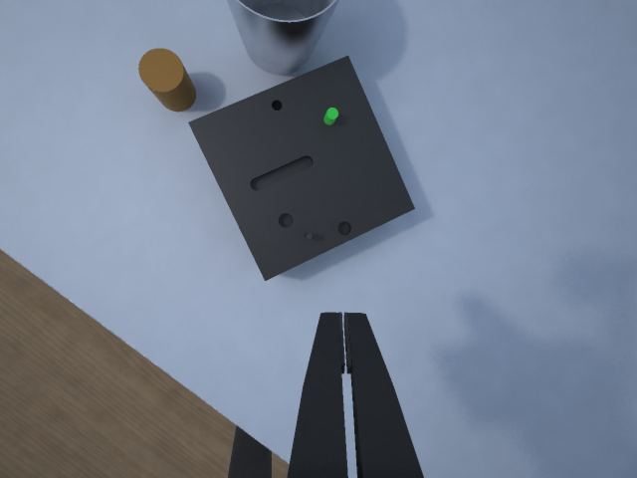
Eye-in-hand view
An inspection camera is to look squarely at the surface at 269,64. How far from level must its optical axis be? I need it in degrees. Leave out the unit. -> 7
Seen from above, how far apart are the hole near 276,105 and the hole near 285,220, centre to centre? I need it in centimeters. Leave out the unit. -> 9.6
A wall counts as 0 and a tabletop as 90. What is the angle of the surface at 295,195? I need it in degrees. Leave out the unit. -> 90
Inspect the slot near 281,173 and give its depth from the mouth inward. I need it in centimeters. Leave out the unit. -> 0.8
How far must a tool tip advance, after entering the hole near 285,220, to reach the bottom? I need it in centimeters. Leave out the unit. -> 0.8
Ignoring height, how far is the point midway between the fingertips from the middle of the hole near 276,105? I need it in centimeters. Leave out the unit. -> 13.9
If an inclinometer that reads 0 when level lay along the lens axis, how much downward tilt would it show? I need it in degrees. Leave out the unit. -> 82
